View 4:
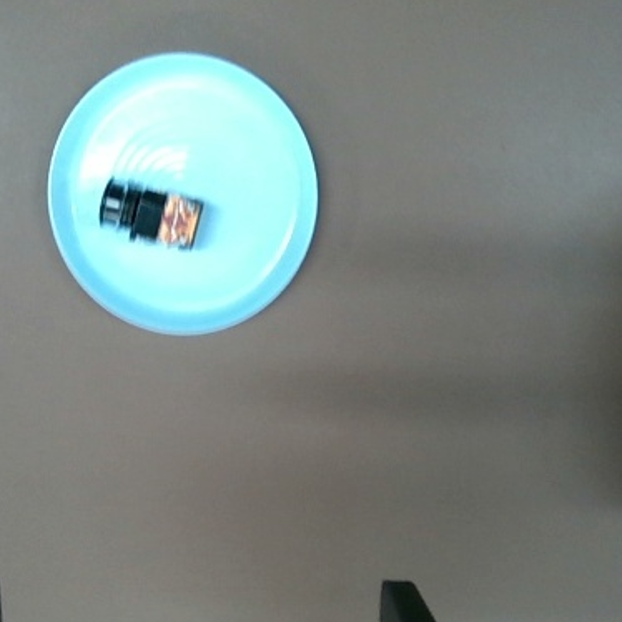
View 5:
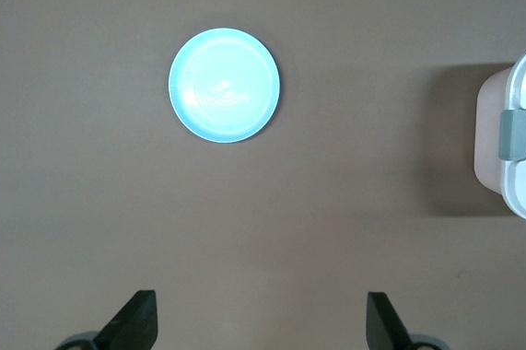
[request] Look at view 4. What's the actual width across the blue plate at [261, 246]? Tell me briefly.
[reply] The real width of the blue plate at [261, 246] is roughly 18.5cm.
